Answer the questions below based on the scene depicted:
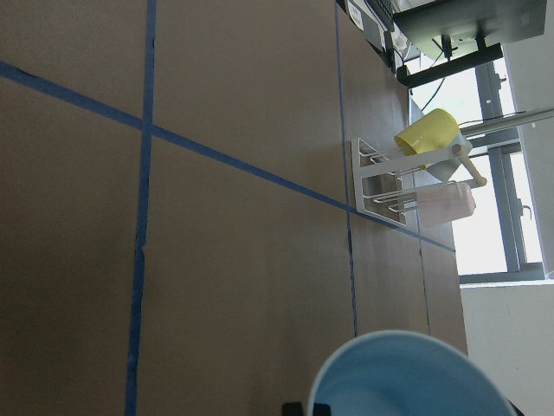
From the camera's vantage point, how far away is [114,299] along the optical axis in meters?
0.292

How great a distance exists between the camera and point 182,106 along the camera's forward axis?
1.242 ft

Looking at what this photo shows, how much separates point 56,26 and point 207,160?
16.3cm

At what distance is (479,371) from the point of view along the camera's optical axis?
224mm

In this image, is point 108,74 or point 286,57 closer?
point 108,74

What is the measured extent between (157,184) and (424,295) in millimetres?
780

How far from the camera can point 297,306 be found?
48.9cm

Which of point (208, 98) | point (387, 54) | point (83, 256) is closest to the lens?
point (83, 256)

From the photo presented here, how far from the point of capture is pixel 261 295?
0.434 meters

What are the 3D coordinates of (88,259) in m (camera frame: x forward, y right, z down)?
(0.280, -0.131, 0.034)

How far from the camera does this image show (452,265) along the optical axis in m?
1.235

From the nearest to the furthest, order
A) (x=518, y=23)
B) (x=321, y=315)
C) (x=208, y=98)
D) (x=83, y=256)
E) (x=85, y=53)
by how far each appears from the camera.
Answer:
(x=83, y=256), (x=85, y=53), (x=208, y=98), (x=321, y=315), (x=518, y=23)

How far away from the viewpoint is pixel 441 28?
1.028 meters

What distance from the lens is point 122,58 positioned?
32.9 centimetres

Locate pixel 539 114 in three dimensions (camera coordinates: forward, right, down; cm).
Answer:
(119.5, 78.2, -28.5)

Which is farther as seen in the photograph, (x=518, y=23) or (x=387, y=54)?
(x=387, y=54)

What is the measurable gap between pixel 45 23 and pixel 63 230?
145 millimetres

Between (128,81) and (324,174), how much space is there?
33.8cm

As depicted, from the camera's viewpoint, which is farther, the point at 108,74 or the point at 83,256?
the point at 108,74

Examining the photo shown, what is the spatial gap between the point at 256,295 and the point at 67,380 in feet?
0.673

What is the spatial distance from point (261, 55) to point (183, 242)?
28.0cm

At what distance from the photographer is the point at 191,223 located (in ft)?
1.199

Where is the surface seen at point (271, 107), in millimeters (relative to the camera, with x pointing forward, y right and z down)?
(508, -8, -130)
